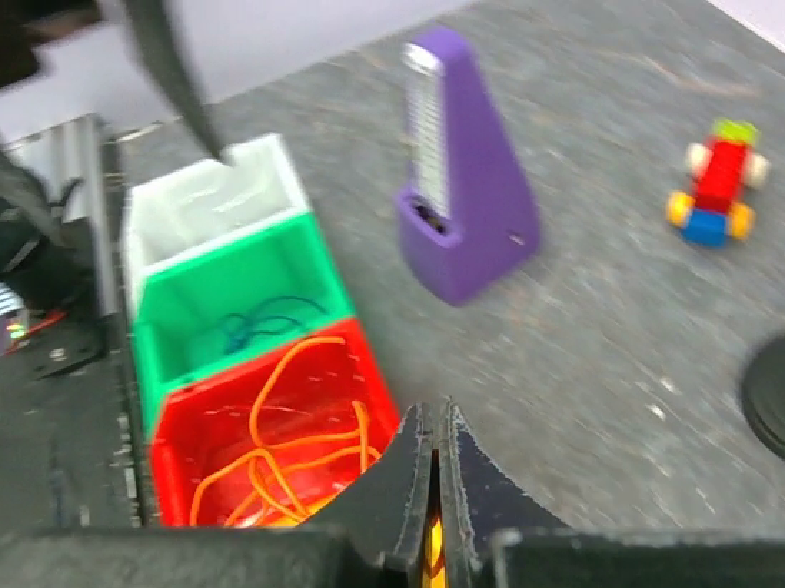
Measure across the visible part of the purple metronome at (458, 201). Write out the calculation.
True size ≈ 17.2 cm
Opposite edges: (408, 85), (493, 280)
Apparent size = √((493 - 408)² + (280 - 85)²) = 213 px
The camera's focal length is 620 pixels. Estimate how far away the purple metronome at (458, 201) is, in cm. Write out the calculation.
Distance from the camera = focal length · true size / apparent size = 620 · 17.2 / 213 = 50.1 cm
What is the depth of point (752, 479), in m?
0.41
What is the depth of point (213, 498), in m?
0.46
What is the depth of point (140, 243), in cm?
57.3
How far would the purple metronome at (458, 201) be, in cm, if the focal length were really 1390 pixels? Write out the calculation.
Distance from the camera = focal length · true size / apparent size = 1390 · 17.2 / 213 = 112.2 cm
